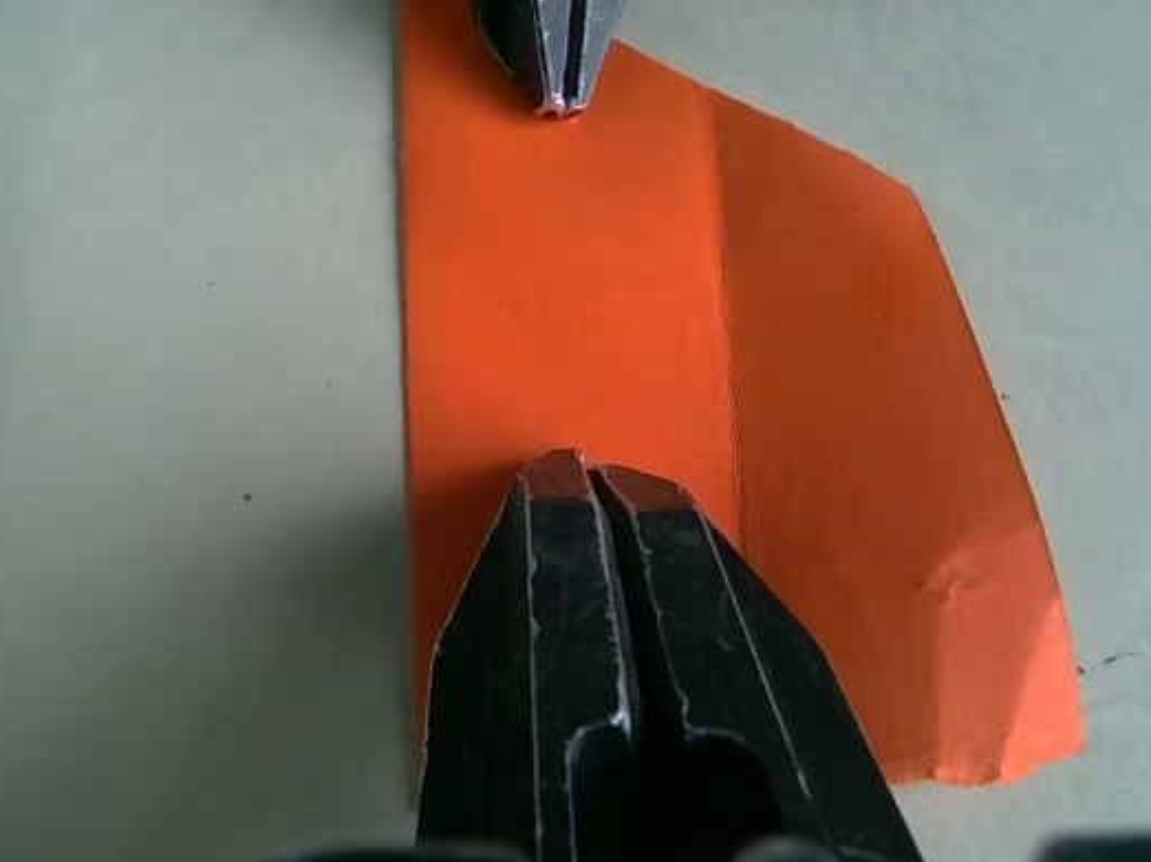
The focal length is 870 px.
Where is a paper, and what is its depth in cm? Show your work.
Pixel: (662, 283)
Edge pixels: (405, 346), (970, 334)
Size in pixels = √((970 − 405)² + (346 − 334)²) = 565 px
Actual size ≈ 7.7 cm
Depth = focal length × actual size / size in pixels = 870 × 7.7 / 565 = 11.9 cm
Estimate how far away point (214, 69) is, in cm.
13.0
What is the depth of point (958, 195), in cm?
13.2
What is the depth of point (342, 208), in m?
0.122
